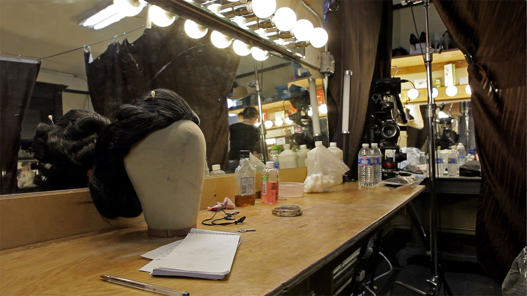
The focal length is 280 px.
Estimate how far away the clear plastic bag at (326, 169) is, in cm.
139.6
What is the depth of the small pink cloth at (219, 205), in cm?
95.6
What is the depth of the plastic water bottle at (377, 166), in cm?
169.0
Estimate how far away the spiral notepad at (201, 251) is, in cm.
45.4
